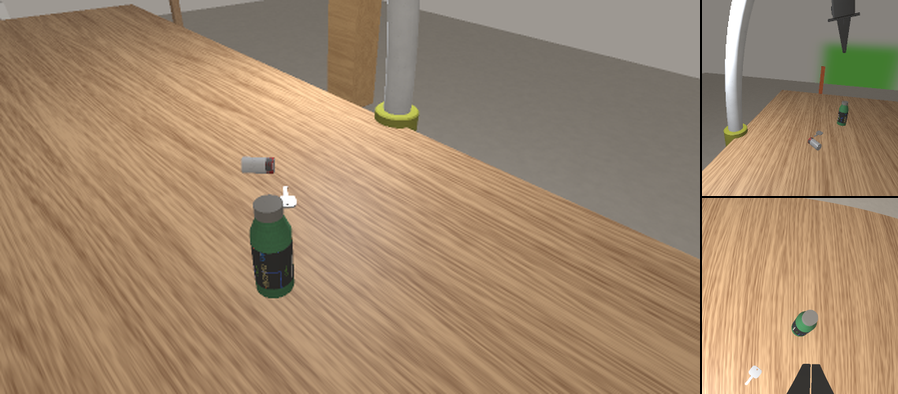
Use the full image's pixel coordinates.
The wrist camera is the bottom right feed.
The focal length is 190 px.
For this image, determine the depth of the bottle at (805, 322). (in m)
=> 0.364 m
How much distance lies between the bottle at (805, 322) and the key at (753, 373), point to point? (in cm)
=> 18.3 cm
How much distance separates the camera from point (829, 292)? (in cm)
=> 52.2 cm
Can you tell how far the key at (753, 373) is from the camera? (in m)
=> 0.414 m
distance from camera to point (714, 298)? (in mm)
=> 460 mm
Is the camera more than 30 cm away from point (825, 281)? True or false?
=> True
